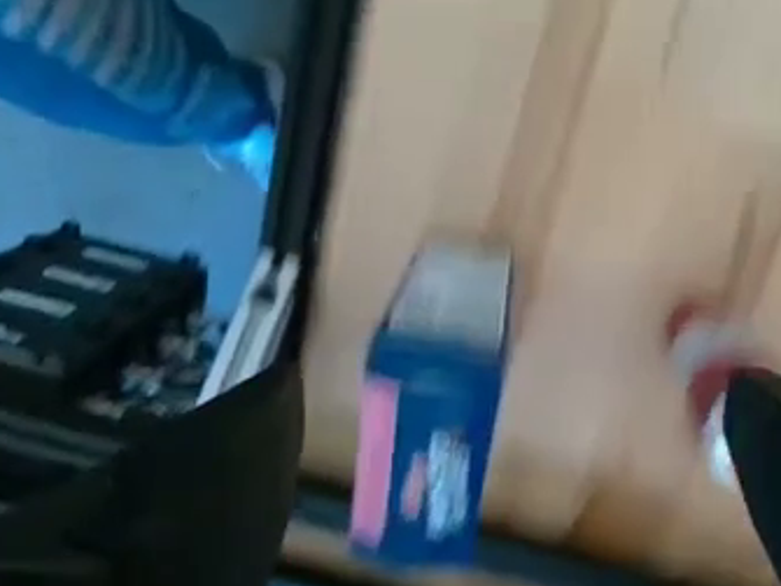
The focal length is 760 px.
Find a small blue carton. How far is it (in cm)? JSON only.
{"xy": [437, 405], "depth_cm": 21.7}
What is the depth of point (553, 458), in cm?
36.1
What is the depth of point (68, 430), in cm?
36.7
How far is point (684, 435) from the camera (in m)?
0.348
